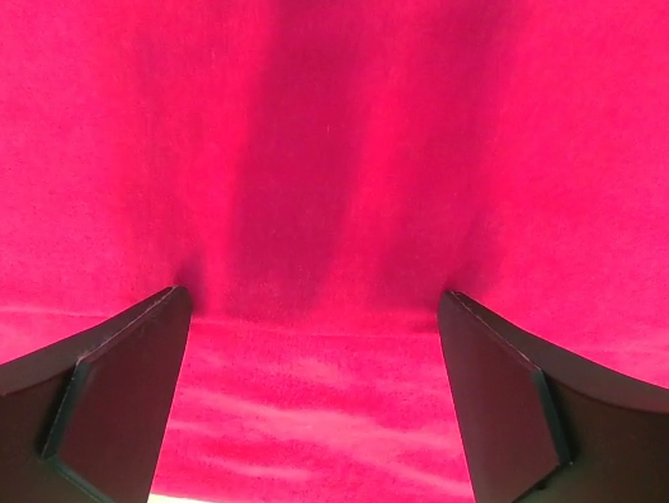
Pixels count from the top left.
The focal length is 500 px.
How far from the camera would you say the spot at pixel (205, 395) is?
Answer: 6.7 in.
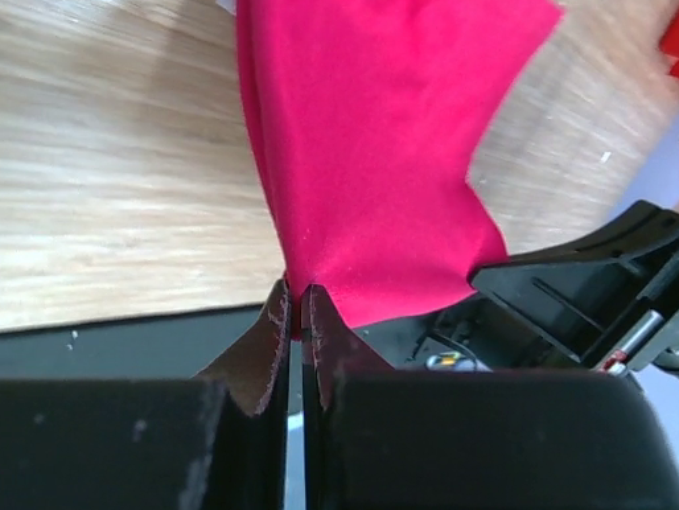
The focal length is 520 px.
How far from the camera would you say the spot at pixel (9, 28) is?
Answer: 5.4 in.
